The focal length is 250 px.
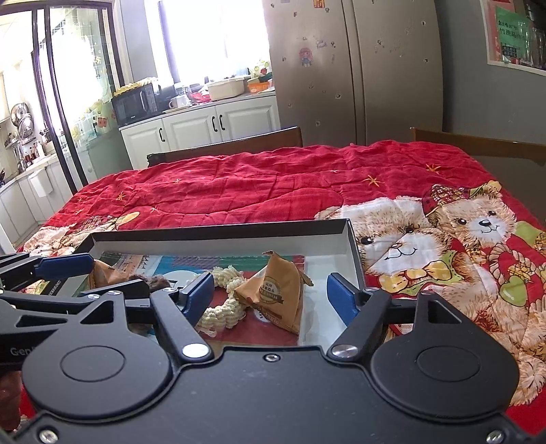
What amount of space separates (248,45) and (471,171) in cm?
198.4

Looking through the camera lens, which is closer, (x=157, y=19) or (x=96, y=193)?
(x=96, y=193)

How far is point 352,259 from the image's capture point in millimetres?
199

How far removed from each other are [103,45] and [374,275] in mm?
2588

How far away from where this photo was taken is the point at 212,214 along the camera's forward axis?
0.342 metres

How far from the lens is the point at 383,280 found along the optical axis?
0.660 ft

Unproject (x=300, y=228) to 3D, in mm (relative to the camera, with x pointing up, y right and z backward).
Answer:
(-12, 27, -234)

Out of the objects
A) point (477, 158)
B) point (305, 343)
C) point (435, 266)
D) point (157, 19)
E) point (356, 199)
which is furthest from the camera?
point (157, 19)

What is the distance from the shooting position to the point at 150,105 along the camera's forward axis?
164.7 centimetres

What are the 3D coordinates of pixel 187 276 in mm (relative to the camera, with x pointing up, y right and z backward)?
(-61, -82, -235)

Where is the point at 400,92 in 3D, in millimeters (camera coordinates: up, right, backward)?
(618, 656, -1062)

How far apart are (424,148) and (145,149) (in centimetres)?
197.7

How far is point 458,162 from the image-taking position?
0.352 meters

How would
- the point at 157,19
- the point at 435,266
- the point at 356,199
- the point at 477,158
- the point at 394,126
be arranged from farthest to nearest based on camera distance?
the point at 157,19 → the point at 394,126 → the point at 477,158 → the point at 356,199 → the point at 435,266

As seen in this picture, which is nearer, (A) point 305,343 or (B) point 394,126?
(A) point 305,343

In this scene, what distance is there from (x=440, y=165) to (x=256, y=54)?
1.880m

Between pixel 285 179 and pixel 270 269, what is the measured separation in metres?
0.248

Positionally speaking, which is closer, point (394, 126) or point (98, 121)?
point (394, 126)

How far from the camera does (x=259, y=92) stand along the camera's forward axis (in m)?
1.587

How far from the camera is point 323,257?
23.0cm

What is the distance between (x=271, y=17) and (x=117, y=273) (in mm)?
1259

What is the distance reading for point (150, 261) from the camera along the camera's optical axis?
0.857 feet

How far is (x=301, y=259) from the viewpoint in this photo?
23.1cm
